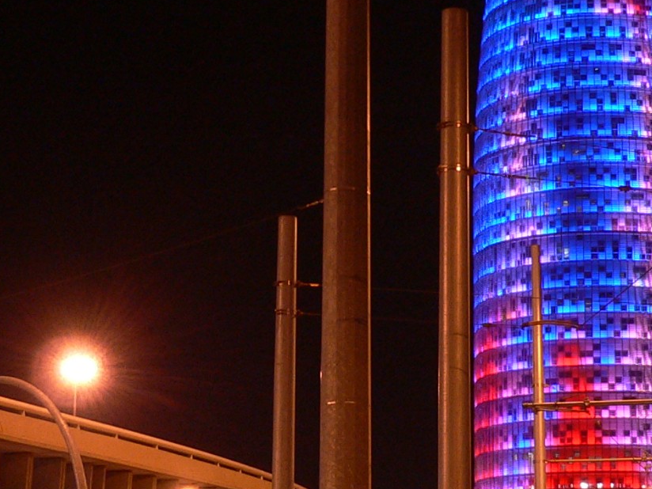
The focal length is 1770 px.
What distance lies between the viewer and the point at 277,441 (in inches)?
1083

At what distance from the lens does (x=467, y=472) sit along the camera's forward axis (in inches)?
688

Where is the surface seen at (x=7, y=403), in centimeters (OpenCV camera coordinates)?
(-1056, 529, 5830)

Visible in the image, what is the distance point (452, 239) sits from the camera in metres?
18.0

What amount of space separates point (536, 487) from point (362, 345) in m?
30.4

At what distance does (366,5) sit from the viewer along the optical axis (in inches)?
650

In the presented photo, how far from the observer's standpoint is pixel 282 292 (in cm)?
2705

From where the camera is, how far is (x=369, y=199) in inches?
653

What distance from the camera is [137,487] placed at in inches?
2813

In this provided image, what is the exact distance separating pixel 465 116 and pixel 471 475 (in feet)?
11.9

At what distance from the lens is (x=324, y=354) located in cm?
1598

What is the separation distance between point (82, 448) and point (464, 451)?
47426mm

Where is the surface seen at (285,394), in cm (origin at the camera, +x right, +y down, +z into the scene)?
(-63, 232, 2748)

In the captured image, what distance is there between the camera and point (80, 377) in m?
33.6

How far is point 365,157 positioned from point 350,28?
1.21 meters

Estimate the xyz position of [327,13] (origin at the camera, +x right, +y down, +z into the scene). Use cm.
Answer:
(1, -218, 1663)
